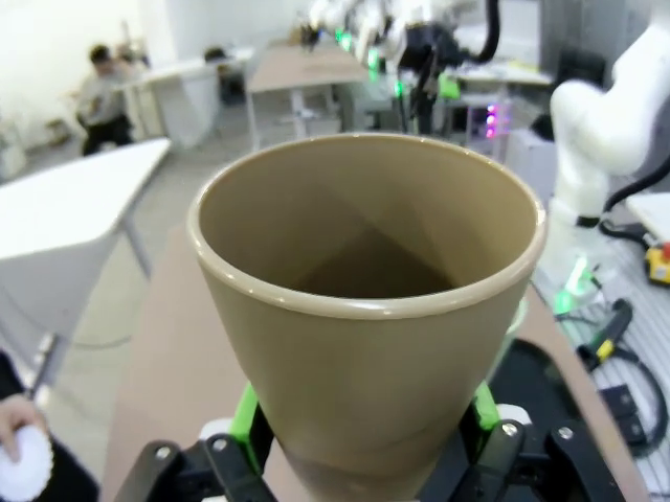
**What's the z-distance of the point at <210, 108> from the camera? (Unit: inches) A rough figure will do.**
152 inches.

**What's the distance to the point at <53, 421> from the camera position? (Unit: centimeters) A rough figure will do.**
127 centimeters.

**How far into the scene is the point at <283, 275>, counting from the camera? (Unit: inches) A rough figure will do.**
5 inches.

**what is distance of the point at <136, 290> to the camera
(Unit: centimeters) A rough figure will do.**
193 centimeters.

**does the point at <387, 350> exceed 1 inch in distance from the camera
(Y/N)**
Y.

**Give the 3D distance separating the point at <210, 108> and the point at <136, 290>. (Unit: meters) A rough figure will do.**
2.67 meters.

